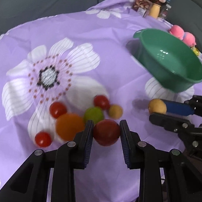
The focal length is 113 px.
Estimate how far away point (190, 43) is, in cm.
48.0
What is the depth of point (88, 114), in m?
0.17
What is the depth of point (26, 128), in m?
0.14
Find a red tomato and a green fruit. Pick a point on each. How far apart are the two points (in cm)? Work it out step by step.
Red tomato: pixel (106, 132), depth ≈ 10.4 cm
Green fruit: pixel (94, 115), depth ≈ 16.7 cm
Gap across the image ≈ 2.0 cm
Depth gap = 16.7 − 10.4 = 6.3 cm
Total distance = √(gap across the image² + depth gap²) = √(2.0² + 6.3²) = 6.6 cm
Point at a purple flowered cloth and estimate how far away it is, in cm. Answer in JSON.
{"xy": [71, 45], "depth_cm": 24.2}
